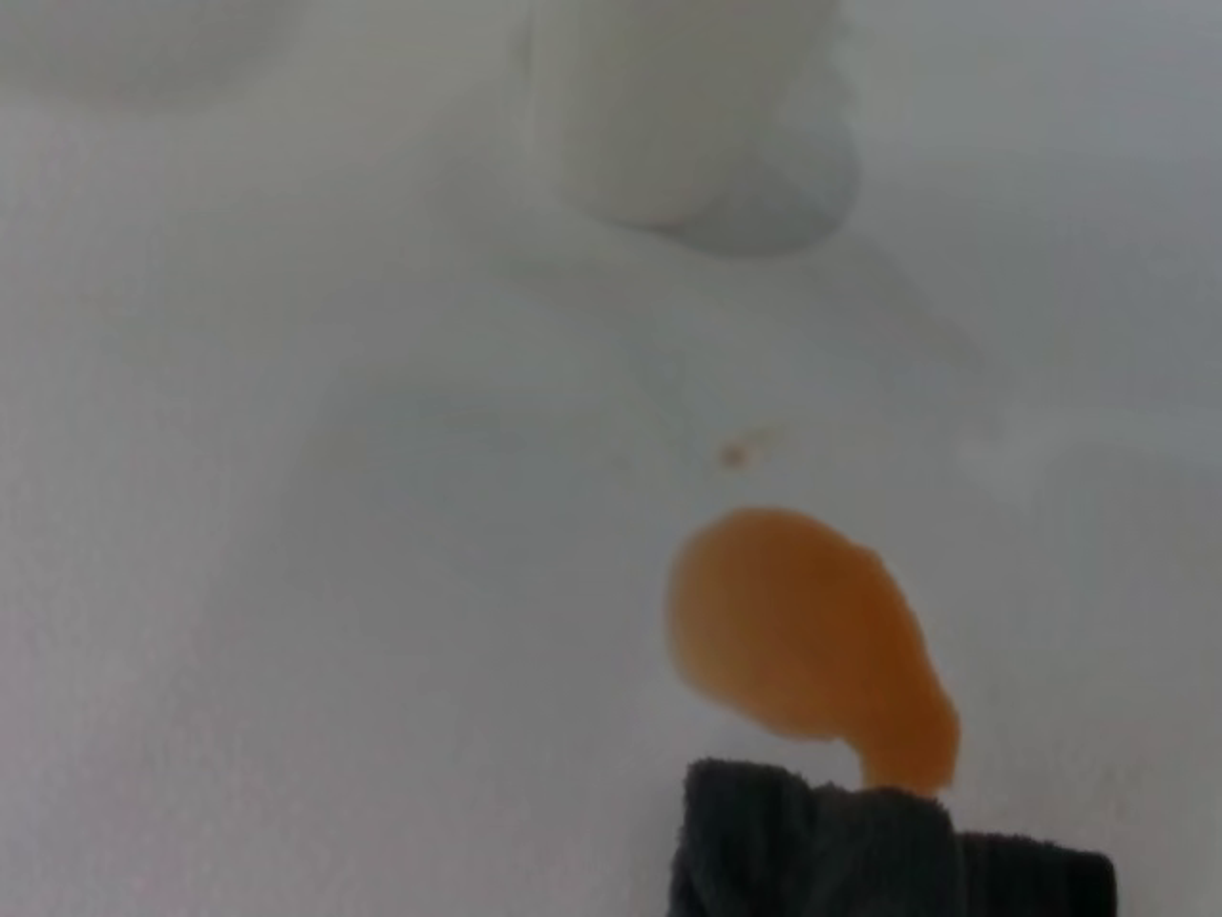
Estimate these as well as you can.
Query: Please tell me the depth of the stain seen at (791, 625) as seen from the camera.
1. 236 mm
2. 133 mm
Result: 1. 236 mm
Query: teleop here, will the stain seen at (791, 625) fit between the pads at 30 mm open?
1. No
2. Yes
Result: 1. No
